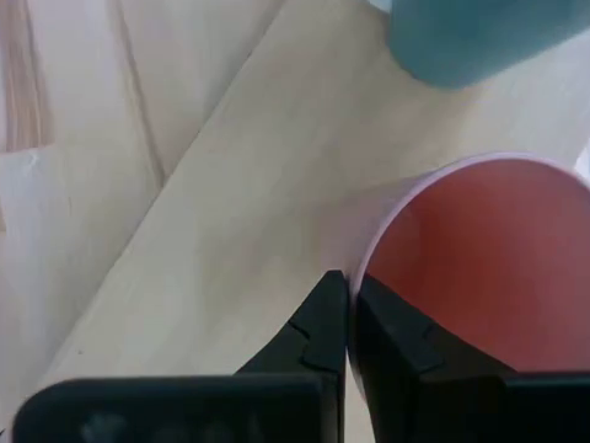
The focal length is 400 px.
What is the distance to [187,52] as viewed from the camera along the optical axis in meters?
0.266

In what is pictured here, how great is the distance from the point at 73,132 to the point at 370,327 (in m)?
0.254

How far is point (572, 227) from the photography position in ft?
0.369

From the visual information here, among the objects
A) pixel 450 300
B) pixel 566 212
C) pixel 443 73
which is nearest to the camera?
pixel 566 212

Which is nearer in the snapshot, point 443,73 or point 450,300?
point 450,300

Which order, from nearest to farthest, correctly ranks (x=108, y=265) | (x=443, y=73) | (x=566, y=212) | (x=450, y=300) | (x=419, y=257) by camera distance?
(x=566, y=212) → (x=450, y=300) → (x=419, y=257) → (x=443, y=73) → (x=108, y=265)

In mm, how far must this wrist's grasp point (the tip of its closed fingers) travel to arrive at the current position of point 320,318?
34

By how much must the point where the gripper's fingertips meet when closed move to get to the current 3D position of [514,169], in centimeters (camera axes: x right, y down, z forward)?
(4.6, -3.3, 0.2)

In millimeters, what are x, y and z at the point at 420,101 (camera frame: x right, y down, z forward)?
(74, -71, 230)

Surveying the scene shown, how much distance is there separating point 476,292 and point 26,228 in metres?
0.268

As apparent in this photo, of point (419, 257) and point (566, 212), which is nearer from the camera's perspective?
point (566, 212)

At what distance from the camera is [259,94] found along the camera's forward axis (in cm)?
22.7

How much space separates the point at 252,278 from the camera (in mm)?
227

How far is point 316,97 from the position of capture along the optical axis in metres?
0.228

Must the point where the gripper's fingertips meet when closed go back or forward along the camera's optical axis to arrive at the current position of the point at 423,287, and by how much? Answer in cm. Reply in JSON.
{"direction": "forward", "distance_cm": 7.0}

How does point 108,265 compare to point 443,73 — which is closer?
point 443,73

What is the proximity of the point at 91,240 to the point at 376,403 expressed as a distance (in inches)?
9.36

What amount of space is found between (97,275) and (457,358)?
255 mm

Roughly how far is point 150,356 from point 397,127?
0.628ft

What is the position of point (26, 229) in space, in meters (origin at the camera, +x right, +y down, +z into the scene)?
(-0.171, 0.005, 0.264)

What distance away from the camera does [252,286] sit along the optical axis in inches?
8.95

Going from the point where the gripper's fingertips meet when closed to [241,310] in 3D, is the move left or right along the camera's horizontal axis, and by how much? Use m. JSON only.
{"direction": "left", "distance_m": 0.047}

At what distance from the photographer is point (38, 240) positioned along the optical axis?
0.264 m

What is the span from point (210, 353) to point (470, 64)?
0.673 ft

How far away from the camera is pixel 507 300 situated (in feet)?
0.455

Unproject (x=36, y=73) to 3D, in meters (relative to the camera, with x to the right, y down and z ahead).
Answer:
(-0.165, -0.095, 0.264)

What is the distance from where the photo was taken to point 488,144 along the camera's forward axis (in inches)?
9.16
